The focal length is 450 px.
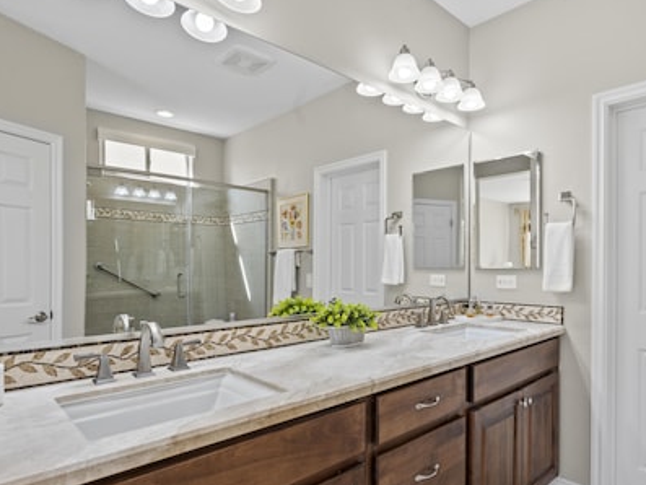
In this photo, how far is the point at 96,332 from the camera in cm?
141

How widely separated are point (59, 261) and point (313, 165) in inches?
41.6

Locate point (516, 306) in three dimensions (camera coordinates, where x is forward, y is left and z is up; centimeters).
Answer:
(252, -114, -38)

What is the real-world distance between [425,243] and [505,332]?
666mm

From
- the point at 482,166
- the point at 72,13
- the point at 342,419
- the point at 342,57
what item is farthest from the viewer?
the point at 482,166

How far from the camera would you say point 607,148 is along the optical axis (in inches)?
86.3

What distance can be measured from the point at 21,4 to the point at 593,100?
7.88ft

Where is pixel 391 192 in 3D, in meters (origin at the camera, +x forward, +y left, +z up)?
(2.36, -0.37, 0.26)

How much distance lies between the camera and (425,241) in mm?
2554

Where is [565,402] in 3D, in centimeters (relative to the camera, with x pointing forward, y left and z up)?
(225, -131, -86)

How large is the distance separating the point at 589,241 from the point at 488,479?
1287 mm

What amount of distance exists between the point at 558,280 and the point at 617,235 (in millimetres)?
376

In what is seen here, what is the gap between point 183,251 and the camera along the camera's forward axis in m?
1.56

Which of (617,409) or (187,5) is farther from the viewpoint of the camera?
(617,409)

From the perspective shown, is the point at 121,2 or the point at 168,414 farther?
the point at 121,2

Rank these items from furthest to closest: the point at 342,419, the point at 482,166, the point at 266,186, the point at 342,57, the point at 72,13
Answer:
the point at 482,166
the point at 342,57
the point at 266,186
the point at 72,13
the point at 342,419

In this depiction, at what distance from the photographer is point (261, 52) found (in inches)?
73.3

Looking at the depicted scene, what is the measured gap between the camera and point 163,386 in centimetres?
131

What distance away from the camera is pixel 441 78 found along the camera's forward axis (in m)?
2.54

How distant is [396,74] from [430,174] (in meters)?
0.60

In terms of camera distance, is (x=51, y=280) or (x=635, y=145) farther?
(x=635, y=145)

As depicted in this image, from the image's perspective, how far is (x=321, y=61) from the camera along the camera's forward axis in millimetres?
2071

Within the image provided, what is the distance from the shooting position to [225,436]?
96 cm
